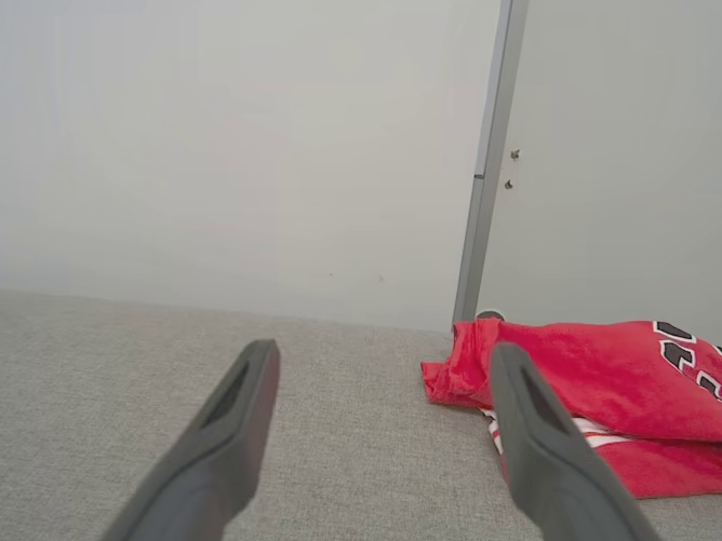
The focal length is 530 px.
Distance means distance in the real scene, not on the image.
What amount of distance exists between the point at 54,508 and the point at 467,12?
0.538m

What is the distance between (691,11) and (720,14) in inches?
1.28

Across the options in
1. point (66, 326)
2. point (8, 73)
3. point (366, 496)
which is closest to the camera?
point (366, 496)

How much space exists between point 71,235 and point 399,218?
403 millimetres

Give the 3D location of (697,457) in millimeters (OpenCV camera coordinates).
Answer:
(199, 111, 308)

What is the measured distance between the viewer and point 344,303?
2.258 feet

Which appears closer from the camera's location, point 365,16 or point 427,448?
point 427,448

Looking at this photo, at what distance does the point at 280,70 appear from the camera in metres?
0.575

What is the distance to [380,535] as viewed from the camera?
256mm

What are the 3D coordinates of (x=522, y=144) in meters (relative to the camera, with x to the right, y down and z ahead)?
(0.188, -0.146, 0.608)

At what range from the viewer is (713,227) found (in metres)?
0.634

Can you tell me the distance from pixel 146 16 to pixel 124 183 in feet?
0.613

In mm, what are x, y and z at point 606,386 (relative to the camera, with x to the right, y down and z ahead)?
(155, 73, 331)

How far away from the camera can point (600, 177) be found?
619mm

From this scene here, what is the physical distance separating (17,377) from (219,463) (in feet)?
1.096

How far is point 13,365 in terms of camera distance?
35.5 centimetres

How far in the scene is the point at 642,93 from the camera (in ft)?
1.898

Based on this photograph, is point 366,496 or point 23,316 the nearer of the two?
point 366,496

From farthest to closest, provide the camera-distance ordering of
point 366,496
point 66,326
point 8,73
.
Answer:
1. point 8,73
2. point 66,326
3. point 366,496

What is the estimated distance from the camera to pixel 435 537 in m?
0.258

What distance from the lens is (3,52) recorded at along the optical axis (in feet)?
1.903

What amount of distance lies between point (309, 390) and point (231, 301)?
1.203 feet
